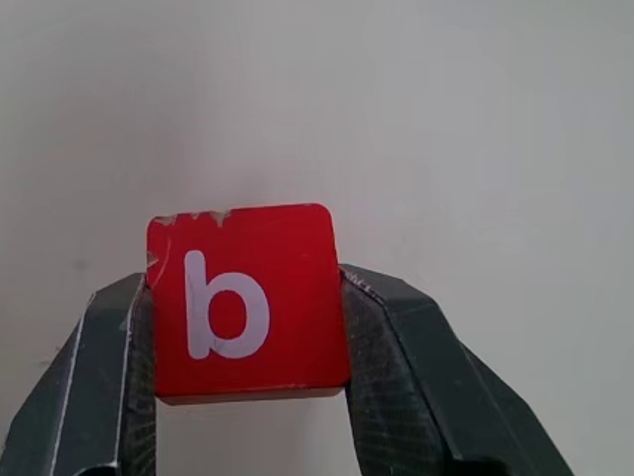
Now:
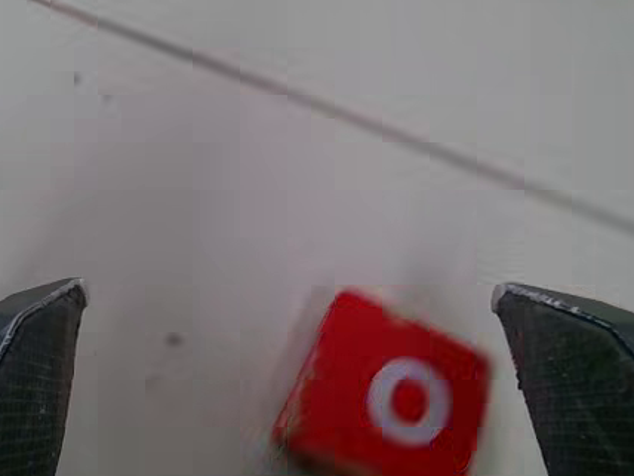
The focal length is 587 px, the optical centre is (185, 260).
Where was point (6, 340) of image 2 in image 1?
on the gripper
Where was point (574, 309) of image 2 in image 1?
on the gripper
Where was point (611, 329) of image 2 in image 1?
on the gripper
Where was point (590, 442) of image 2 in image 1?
on the gripper
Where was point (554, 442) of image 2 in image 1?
on the gripper
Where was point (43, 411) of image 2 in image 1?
on the gripper
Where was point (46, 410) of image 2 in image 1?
on the gripper
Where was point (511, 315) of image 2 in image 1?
on the gripper
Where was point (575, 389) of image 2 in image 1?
on the gripper
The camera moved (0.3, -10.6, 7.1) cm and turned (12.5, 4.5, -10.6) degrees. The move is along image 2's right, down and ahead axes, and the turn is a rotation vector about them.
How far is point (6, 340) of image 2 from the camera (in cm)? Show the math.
Same point in image 1: it moves with the camera, so can't triangulate
Estimated depth: about 7.0 cm
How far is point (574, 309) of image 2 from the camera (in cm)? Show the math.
Same point in image 1: it moves with the camera, so can't triangulate
Estimated depth: about 7.9 cm
